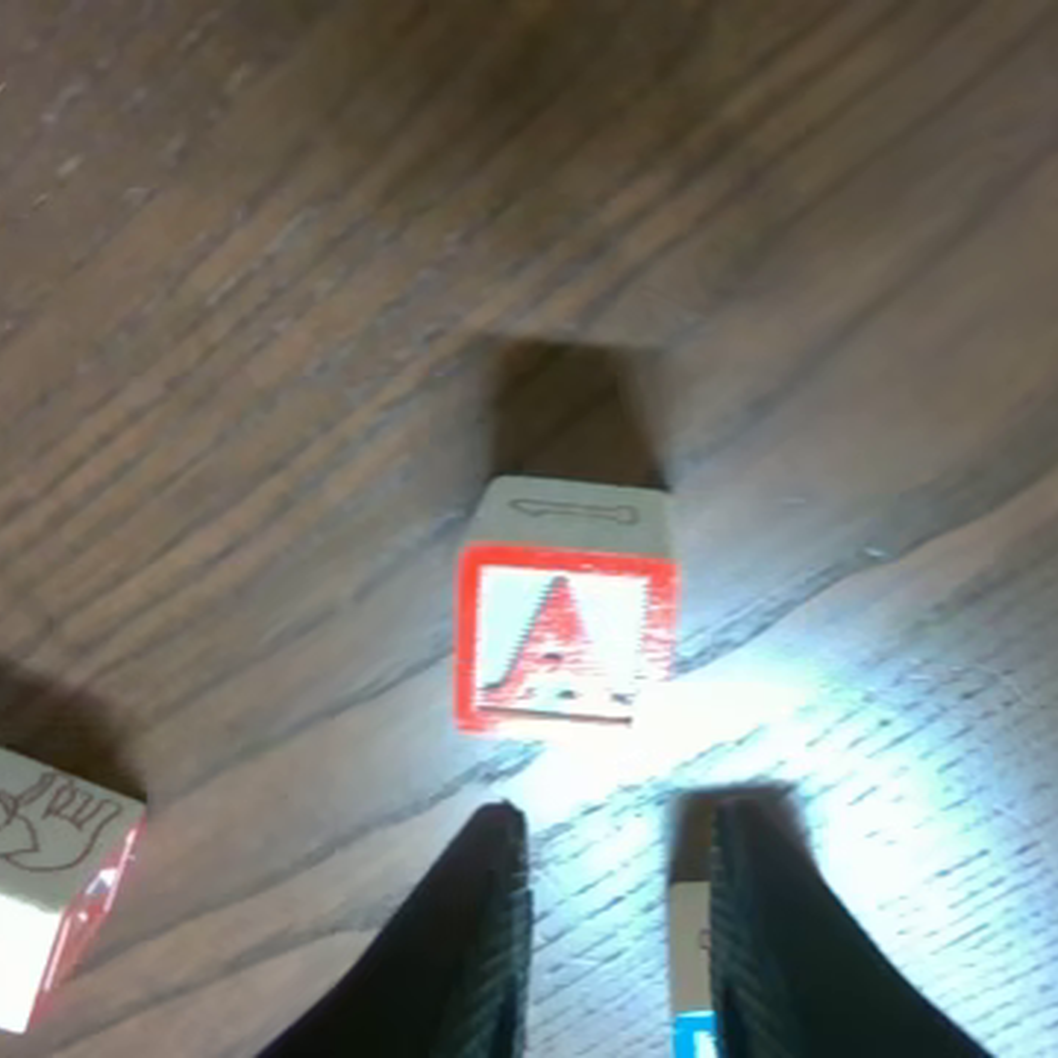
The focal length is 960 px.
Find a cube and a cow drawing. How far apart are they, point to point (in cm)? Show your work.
Cube: at (568, 562), depth ~ 12.7 cm
Cow drawing: at (33, 827), depth ~ 16.2 cm
Difference across the image ~ 10.4 cm
Depth difference = 16.2 - 12.7 = 3.5 cm
Total distance = sqrt(difference across the image**2 + depth difference**2) = sqrt(10.4**2 + 3.5**2) = 11.0 cm
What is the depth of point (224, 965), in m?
0.191
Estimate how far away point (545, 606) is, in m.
0.129
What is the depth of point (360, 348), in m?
0.149
